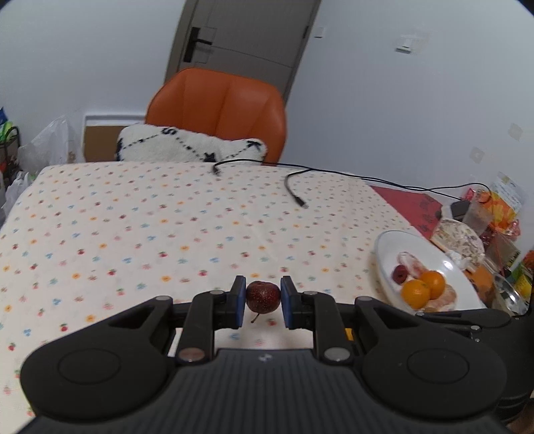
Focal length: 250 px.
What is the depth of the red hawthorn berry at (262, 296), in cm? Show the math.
Actual size ~ 2.0 cm
Endpoints: (258, 280), (267, 313)
Size in the image = sqrt((267 - 258)**2 + (313 - 280)**2) = 34 px
Depth = focal length * actual size / size in the image = 250 * 2.0 / 34 = 14.7 cm
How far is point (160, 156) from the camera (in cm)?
65.9
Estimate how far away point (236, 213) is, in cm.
33.3
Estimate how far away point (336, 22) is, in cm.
115.7
